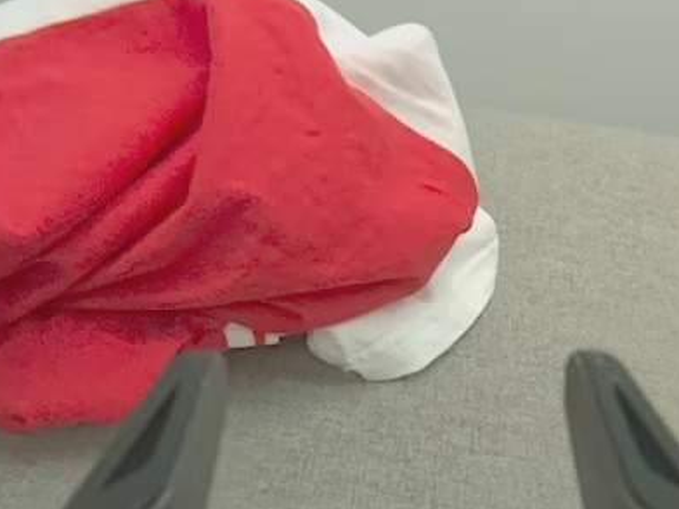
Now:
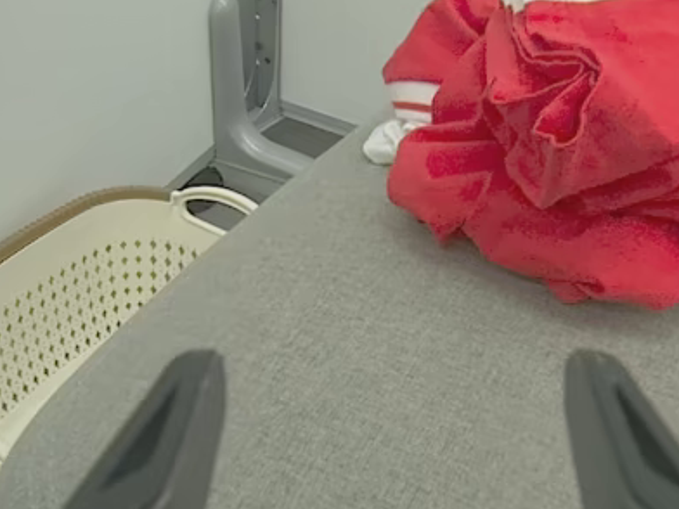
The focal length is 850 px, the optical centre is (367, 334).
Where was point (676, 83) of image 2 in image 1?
[48, 148]
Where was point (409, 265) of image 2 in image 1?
out of view
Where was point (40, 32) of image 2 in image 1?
out of view
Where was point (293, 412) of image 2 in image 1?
out of view
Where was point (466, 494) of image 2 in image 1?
out of view
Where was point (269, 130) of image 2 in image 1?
out of view
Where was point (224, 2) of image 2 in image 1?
out of view
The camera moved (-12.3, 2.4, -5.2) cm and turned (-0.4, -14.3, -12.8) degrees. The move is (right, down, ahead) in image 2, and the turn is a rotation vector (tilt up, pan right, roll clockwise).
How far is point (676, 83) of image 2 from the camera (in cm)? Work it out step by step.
Match in image 1: (48, 148)
Lens distortion: small
Without the rotation = (48, 148) rotated by (0.4, 14.3, 12.8) degrees = (318, 112)
Disparity in x = 318 - 676 = -358 px
Pixels from centre = 318 - 367 = -49 px
Depth = (focal length * move right - pixels from centre * move ahead) / disparity = (850 * (-12.3) - (-49) * (-5.2)) / (-358) = (-10455 - 254.8) / (-358) = -10709.8 / (-358) = 29.9 cm
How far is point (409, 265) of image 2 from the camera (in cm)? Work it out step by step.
Match in image 1: out of view, so can't triangulate
Estimated depth ≈ 35.3 cm
